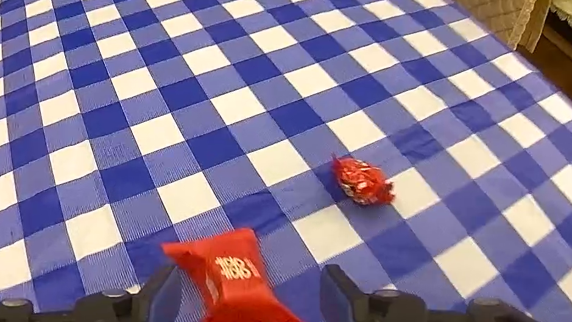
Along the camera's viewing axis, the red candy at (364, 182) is 23.3 cm out.
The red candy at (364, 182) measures 2.1 cm across.
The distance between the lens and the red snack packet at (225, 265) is 19.3 cm.
